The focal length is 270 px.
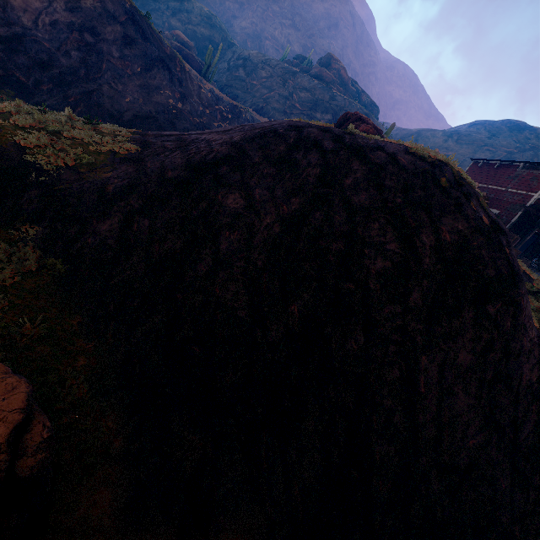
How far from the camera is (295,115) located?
43562mm

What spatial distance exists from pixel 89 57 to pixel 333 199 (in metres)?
23.1

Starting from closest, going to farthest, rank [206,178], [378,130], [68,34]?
[206,178]
[378,130]
[68,34]

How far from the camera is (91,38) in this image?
65.5ft

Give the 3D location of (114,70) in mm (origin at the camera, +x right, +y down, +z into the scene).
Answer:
(-12036, -15428, 20875)

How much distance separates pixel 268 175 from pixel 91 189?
5.64m

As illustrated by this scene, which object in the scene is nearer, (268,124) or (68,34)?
(268,124)

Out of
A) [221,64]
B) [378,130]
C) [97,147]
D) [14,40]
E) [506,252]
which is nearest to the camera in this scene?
[506,252]

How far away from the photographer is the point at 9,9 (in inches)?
687

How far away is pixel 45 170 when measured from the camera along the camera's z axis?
8.31m

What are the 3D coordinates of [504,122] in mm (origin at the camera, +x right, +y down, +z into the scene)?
(50097, -31390, 57562)

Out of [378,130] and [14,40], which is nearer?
[378,130]

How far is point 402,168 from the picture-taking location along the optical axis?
873 cm

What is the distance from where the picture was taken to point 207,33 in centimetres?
5412

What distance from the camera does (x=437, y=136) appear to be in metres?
59.6

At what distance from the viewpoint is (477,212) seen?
7.80 meters

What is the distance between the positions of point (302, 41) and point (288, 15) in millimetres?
8447

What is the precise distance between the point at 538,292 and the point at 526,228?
982cm

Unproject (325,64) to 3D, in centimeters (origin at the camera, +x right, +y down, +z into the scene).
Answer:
(1040, -3867, 5081)

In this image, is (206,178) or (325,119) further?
(325,119)

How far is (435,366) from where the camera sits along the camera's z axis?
20.7 feet

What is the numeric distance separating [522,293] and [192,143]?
12727 millimetres

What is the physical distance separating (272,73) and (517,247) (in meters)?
47.0
